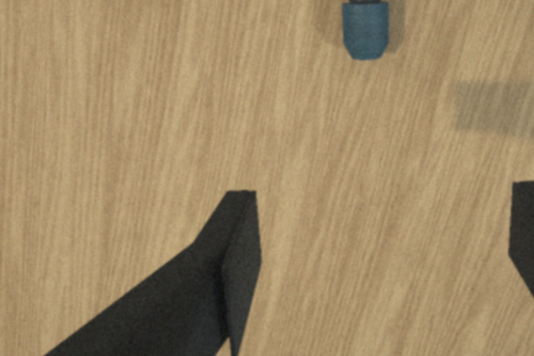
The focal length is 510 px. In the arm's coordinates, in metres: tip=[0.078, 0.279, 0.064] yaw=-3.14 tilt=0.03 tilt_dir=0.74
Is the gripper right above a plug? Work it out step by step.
Plug: pixel (365, 16)
Going straight down, the gripper lands at: (366, 96)
Gap right in the picture ≈ -0.001 m
Gap up in the picture ≈ 0.042 m
Picture right, in the arm's axes = (cos(yaw), sin(yaw)) = (cos(-3.14), sin(-3.14)) = (-1.000, -0.002)
Picture up, in the arm's axes = (-sin(yaw), cos(yaw)) = (0.002, -1.000)
Move = gap right × picture right + gap up × picture up = -0.001 × (-1.000, -0.002) + 0.042 × (0.002, -1.000) = (0.001, -0.042) m
New position = tip + move = (0.078, 0.279) + (0.001, -0.042) = (0.079, 0.237) m
Length of the move = √(0.001² + (-0.042)²) = 0.042 m
Lined up (within 0.02 m)? 0.042 ≥ 0.02, so no
